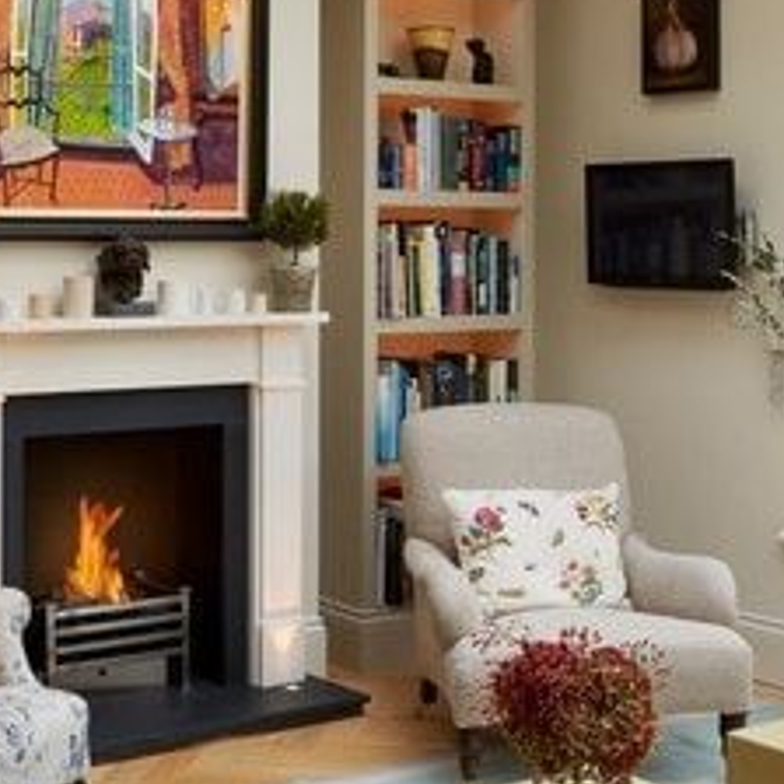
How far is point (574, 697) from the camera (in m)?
2.748
